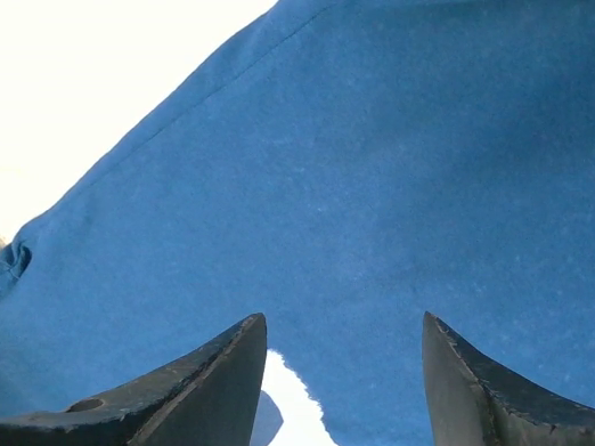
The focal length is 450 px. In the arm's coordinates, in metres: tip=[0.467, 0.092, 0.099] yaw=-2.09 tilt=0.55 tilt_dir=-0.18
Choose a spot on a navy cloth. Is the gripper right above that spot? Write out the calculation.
Navy cloth: at (494, 165)
Where the gripper would land: (382, 251)
Offset right in the image ~ 0.049 m
Offset up in the image ~ 0.043 m
Image right, in the arm's axes = (cos(yaw), sin(yaw)) = (cos(-2.09), sin(-2.09)) = (-0.496, -0.868)
Image up, in the arm's axes = (-sin(yaw), cos(yaw)) = (0.868, -0.496)
Move = offset right * image right + offset up * image up = 0.049 * (-0.496, -0.868) + 0.043 * (0.868, -0.496) = (0.013, -0.064) m
New position = tip + move = (0.467, 0.092) + (0.013, -0.064) = (0.480, 0.028) m
Distance to move = sqrt(0.013**2 + (-0.064)**2) = 0.065 m
Lined up (within 0.02 m)? 0.065 >= 0.02, so no
